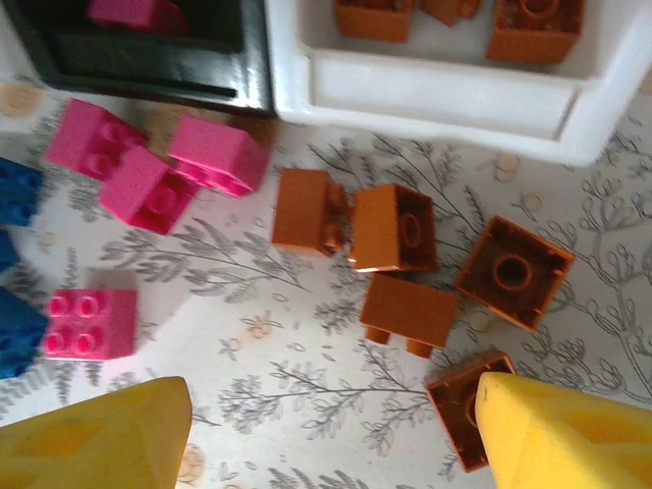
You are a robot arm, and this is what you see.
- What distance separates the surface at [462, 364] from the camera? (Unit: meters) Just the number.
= 0.163
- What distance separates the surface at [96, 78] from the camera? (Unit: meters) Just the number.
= 0.177
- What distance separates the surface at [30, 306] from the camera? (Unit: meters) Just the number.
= 0.205
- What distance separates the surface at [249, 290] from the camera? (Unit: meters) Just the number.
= 0.185
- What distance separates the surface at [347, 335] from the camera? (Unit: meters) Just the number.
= 0.174
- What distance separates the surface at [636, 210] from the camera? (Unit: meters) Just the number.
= 0.159
